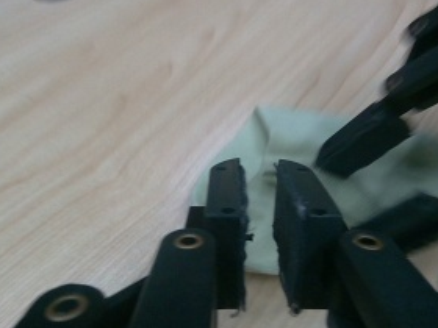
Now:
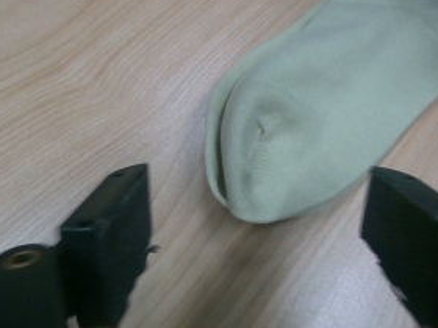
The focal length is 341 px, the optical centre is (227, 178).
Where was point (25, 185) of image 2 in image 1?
[63, 266]
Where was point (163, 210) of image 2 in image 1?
hidden
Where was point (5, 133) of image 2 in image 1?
[48, 225]
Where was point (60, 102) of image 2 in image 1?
[91, 195]
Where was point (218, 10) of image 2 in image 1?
[217, 107]
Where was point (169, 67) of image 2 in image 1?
[179, 158]
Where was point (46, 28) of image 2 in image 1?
[82, 139]
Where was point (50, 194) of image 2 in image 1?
[83, 273]
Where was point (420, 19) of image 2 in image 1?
hidden
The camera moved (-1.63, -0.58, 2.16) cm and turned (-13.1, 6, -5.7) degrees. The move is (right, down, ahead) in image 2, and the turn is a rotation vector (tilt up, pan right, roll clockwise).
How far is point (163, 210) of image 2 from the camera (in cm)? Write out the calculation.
In image 1: hidden, so can't triangulate
Estimated depth ≈ 13.6 cm
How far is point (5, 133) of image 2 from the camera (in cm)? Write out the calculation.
In image 1: (48, 225)
Lens distortion: small
Without the rotation = (48, 225) rotated by (13.1, -6, 5.7) degrees = (-1, 126)
Disparity in y = 126 - 133 = -7 px, too small to triangulate
Estimated depth ≈ 14.1 cm
